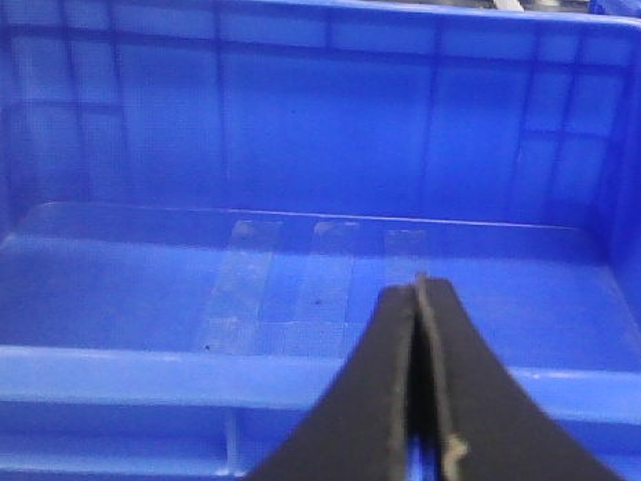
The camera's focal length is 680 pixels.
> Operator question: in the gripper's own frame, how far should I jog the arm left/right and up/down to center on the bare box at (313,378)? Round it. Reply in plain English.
Go 2 cm left and 3 cm down.
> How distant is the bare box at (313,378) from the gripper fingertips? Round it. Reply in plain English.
About 5 cm from the bare box at (313,378).
